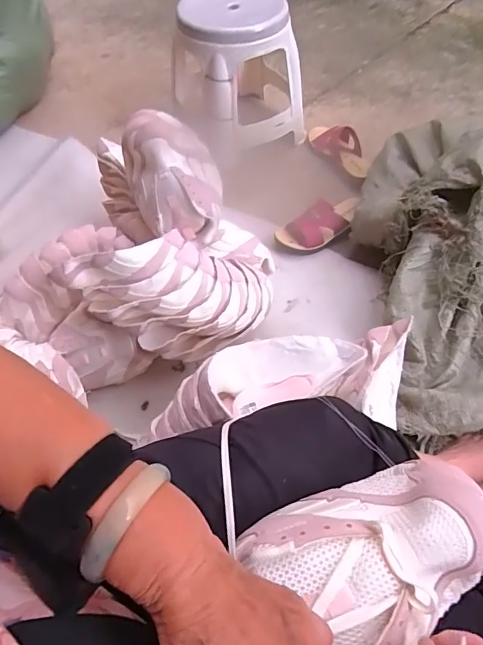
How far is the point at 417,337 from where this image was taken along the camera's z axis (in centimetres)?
78.2

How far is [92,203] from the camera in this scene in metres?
1.16

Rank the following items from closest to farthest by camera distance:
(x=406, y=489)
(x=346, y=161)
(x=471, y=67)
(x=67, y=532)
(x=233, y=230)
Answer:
(x=67, y=532)
(x=406, y=489)
(x=233, y=230)
(x=346, y=161)
(x=471, y=67)

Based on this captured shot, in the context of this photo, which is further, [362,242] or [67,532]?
[362,242]

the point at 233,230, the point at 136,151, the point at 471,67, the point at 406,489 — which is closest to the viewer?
the point at 406,489

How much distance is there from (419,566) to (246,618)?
14.3cm

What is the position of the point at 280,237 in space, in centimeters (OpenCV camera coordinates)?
(8.5, -18.2, 96.8)

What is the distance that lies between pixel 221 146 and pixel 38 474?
3.355 feet

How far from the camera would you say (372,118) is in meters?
1.24

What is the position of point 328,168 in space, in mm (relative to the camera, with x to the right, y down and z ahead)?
(221, -388, 1139)

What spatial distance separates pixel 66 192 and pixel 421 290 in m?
0.87

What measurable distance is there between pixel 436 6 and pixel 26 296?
1.67 m

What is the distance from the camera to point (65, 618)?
0.26 metres

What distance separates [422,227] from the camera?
0.81m

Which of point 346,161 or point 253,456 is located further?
point 346,161

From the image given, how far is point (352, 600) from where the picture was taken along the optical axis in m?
0.29

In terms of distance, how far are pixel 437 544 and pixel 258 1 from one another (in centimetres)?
107.1

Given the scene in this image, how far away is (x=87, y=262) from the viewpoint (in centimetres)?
66.1

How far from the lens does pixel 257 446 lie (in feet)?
1.24

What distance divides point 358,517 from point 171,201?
0.57m

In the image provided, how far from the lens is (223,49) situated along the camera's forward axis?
926 millimetres

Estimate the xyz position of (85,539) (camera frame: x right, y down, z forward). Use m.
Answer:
(-0.078, 0.109, 0.226)

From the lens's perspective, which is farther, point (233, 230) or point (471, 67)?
point (471, 67)
